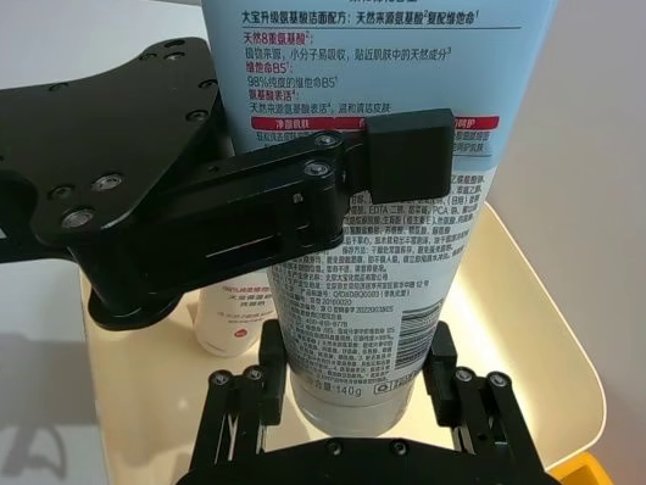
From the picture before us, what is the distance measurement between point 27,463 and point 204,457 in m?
0.227

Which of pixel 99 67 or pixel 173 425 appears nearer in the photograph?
pixel 173 425

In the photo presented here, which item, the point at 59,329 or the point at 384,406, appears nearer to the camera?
the point at 384,406

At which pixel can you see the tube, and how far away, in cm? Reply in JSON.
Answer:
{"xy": [361, 286], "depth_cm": 12.9}

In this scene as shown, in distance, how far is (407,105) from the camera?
0.093 m

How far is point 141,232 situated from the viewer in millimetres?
82

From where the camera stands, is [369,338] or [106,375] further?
[106,375]

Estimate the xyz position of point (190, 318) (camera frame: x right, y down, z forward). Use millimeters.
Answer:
(-101, 58, 366)

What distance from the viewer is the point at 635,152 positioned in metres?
0.327

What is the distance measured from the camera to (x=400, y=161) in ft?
0.304

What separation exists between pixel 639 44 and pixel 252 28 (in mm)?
335

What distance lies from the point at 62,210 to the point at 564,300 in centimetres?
39.5

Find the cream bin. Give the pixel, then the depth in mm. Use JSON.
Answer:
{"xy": [544, 352], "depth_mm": 402}

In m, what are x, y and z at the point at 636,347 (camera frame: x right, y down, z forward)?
(0.227, 0.076, 0.341)

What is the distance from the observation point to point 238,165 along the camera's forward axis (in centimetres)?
9.7

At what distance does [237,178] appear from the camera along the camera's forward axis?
97mm

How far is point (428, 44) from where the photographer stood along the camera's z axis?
0.275ft

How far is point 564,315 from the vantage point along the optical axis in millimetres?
390
